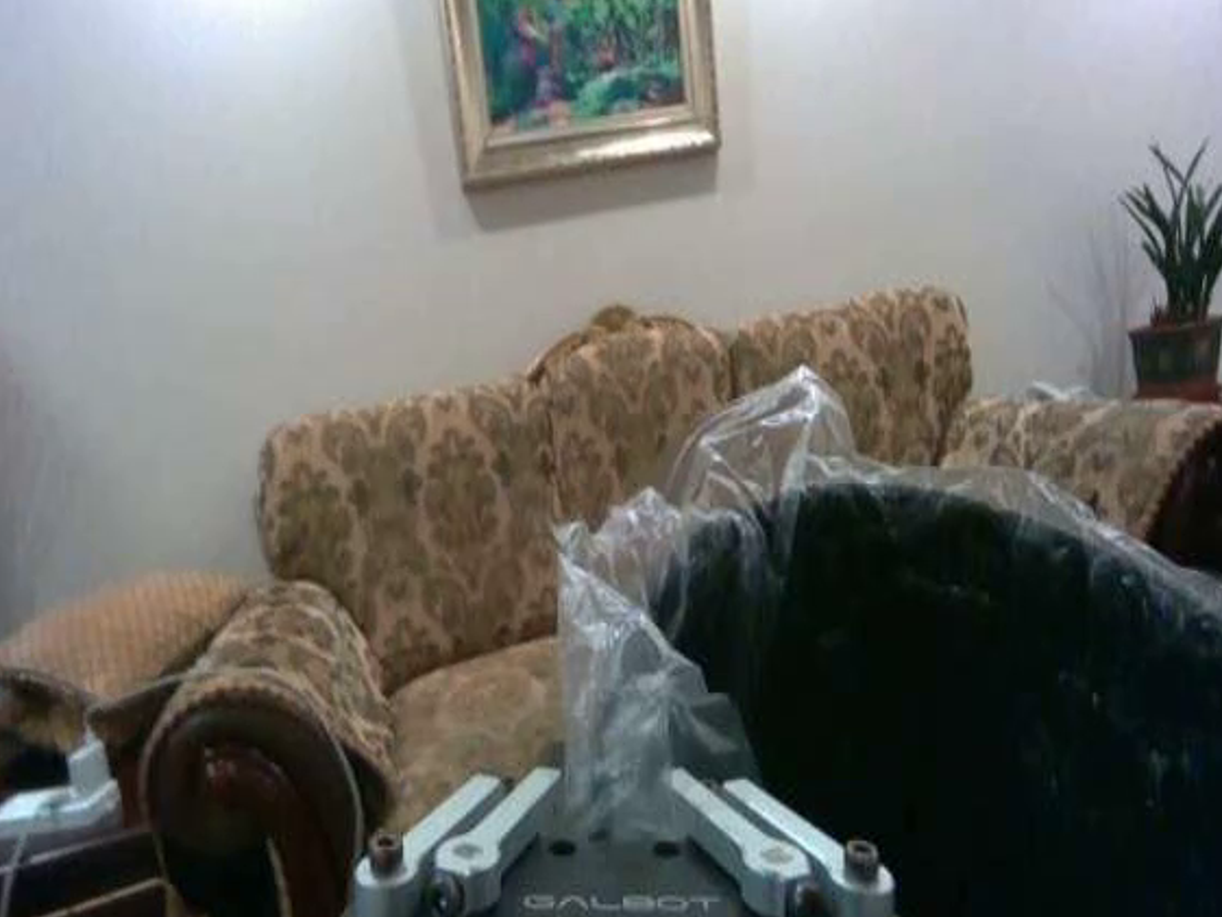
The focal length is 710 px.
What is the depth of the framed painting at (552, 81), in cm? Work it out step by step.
Actual span ≈ 78.2 cm
Edge pixels: (454, 92), (712, 65)
Span in the image = sqrt((712 - 454)^2 + (92 - 65)^2) = 259 px
Depth = focal length * actual span / span in the image = 710 * 78.2 / 259 = 214.4 cm
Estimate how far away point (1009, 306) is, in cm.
248.6
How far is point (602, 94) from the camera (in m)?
2.095
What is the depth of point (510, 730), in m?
1.380
